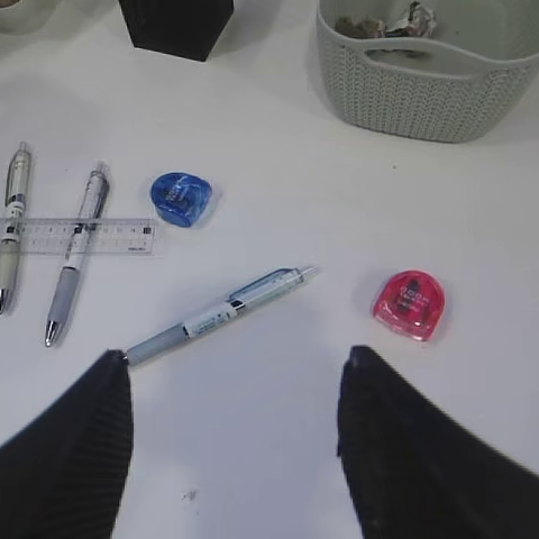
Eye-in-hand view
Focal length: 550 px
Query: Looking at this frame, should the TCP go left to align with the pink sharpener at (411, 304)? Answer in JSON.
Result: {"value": false}
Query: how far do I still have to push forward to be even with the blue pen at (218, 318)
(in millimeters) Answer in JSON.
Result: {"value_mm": 200}
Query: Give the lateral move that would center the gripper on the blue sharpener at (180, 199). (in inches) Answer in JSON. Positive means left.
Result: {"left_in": 1.2}
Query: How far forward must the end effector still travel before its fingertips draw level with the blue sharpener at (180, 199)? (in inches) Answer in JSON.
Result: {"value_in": 10.6}
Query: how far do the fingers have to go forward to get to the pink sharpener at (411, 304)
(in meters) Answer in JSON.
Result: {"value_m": 0.186}
